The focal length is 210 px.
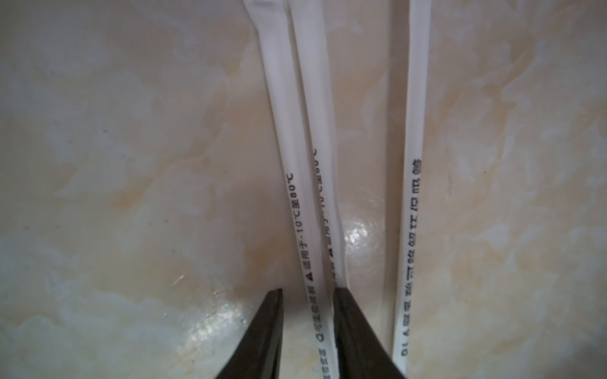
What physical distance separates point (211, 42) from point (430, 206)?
4.71 inches

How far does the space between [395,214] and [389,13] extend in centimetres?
8.2

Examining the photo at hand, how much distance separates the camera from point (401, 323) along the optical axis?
0.110 m

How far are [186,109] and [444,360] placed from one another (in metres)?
0.177

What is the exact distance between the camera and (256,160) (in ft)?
0.305

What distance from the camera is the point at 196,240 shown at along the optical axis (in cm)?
9.5

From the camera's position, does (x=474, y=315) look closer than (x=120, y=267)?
No

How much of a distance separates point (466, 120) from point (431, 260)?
6.7 cm

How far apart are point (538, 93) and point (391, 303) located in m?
0.123

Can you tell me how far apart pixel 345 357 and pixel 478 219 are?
0.091 metres

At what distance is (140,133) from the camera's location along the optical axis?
0.284ft

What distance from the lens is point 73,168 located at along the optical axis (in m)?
0.085

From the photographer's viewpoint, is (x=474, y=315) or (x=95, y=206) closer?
(x=95, y=206)

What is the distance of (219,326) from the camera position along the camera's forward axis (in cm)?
10.1

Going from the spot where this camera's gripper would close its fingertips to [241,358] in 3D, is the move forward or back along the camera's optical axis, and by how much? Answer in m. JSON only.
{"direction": "back", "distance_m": 0.033}

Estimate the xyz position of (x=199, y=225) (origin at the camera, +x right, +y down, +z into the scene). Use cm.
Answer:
(-4.6, 1.6, 9.4)

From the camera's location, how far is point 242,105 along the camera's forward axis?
89 millimetres

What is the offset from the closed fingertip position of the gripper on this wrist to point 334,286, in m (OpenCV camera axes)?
(0.014, -0.005, 0.009)

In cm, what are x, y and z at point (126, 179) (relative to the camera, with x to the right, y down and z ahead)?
(-7.4, -0.3, 8.8)

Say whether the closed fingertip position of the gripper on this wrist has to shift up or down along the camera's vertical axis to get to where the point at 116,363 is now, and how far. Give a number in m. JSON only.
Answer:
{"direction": "down", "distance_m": 0.025}

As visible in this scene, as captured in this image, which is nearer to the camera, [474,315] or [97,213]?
[97,213]

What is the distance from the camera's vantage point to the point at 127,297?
0.094m

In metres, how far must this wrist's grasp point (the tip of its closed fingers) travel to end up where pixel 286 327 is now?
0.019

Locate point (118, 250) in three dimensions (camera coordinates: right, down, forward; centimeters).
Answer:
(-8.0, 2.5, 9.1)

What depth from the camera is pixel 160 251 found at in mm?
94
